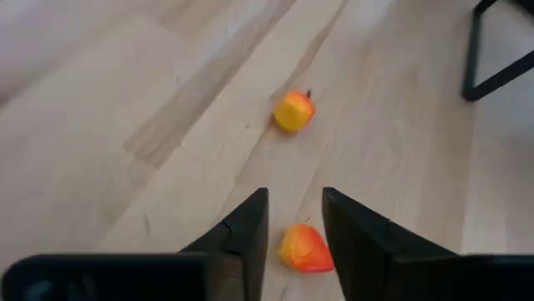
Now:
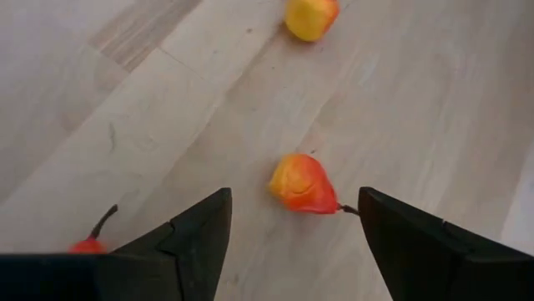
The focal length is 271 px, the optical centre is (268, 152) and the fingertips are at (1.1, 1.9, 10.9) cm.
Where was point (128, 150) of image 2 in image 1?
[160, 235]
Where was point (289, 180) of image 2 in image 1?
[295, 247]
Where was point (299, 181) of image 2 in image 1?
[304, 247]
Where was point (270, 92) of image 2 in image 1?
[269, 174]
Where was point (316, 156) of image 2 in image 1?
[312, 223]
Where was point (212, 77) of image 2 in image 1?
[223, 166]
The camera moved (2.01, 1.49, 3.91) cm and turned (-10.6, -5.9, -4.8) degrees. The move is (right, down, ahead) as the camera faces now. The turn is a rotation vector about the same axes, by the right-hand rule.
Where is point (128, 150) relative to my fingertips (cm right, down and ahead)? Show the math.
Match in image 1: (160, 235)
Lens distortion: small
Corrected for the turn = (160, 235) rotated by (10.6, 5.9, 4.8) degrees = (190, 173)
Disparity in x = 190 - 128 = 62 px
Pixels from centre = 190 - 268 = -78 px
Depth = (focal length * move right - pixels from centre * move ahead) / disparity = (271 * 2.01 - (-78) * 3.91) / 62 = (544.71 - (-304.98)) / 62 = 849.69 / 62 = 13.7 cm
Right of the camera = (x - centre x) * depth / focal length = (128 - 268) * 13.7 / 271 = -7.1 cm
Down from the camera = (y - centre y) * depth / focal length = (150 - 152) * 13.7 / 271 = -0.1 cm
Offset = (right, down, depth) - fingertips = (-7.1, -0.1, 13.7) - (1.1, 1.9, 10.9) = (-8.2, -2.0, 2.8) cm
Between the fingers? no
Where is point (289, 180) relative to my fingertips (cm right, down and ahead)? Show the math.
Match in image 1: (295, 247)
Lens distortion: small
Corrected for the turn = (295, 247) rotated by (10.6, 5.9, 4.8) degrees = (316, 197)
Disparity in x = 316 - 289 = 27 px
Pixels from centre = 316 - 268 = 48 px
Depth = (focal length * move right - pixels from centre * move ahead) / disparity = (271 * 2.01 - 48 * 3.91) / 27 = (544.71 - 187.68) / 27 = 357.03 / 27 = 13.2 cm
Right of the camera = (x - centre x) * depth / focal length = (289 - 268) * 13.2 / 271 = 1.0 cm
Down from the camera = (y - centre y) * depth / focal length = (180 - 152) * 13.2 / 271 = 1.4 cm
Offset = (right, down, depth) - fingertips = (1.0, 1.4, 13.2) - (1.1, 1.9, 10.9) = (-0.1, -0.5, 2.3) cm
Between the fingers? no
